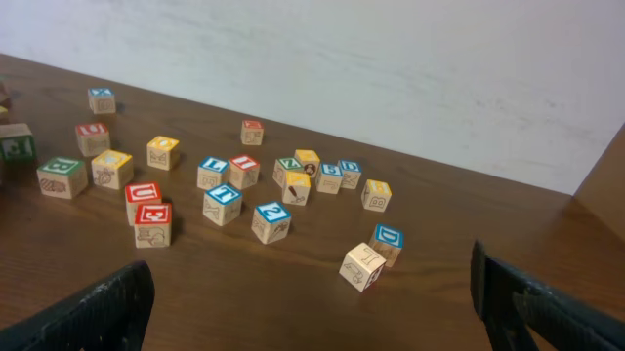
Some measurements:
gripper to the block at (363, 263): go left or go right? right
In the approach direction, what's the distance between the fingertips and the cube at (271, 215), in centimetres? 21.3
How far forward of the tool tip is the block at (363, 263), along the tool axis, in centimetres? 17.1
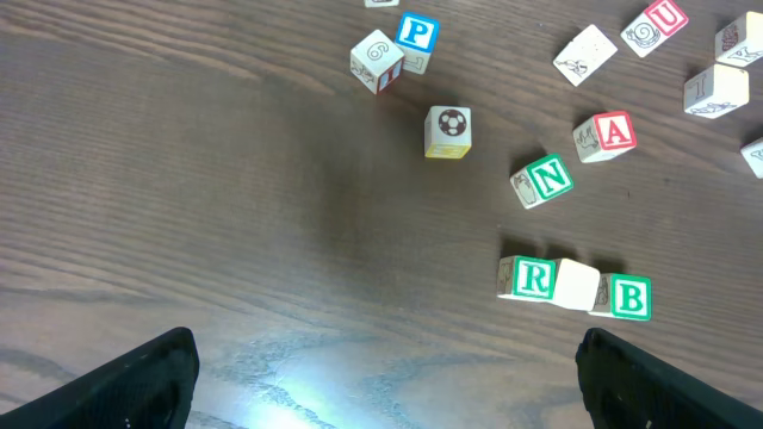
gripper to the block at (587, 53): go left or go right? right
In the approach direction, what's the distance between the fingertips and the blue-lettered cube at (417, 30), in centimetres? 25.9
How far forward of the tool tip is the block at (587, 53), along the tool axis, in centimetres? 26.3
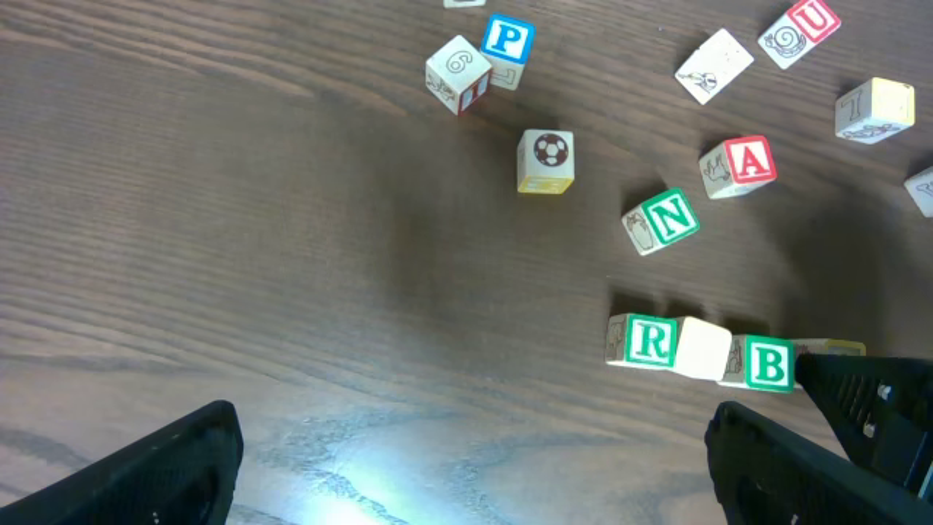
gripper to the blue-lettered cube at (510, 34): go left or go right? right
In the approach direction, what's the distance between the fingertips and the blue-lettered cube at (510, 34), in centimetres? 25.9
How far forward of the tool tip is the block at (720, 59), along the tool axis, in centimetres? 26.4
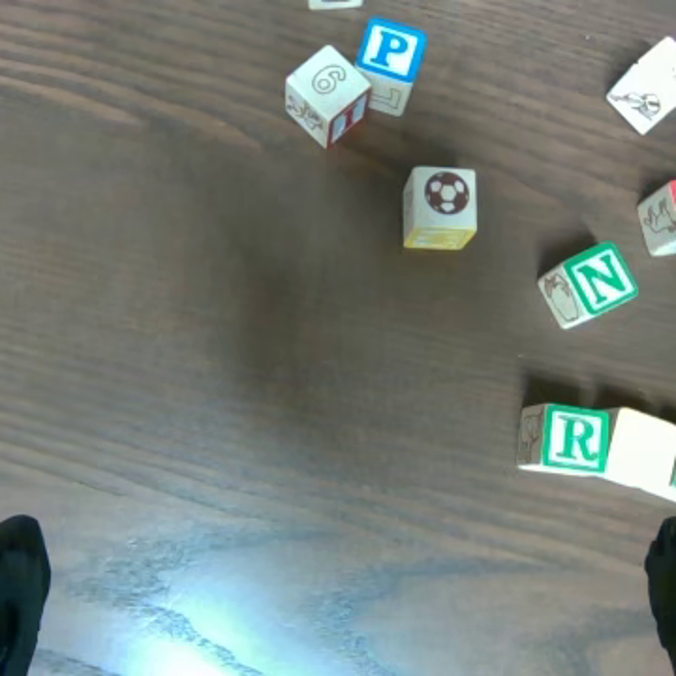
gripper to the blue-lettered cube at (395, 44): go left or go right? right
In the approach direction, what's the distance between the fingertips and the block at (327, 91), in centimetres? 24.0
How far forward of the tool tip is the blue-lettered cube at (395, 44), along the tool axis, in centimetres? 25.9
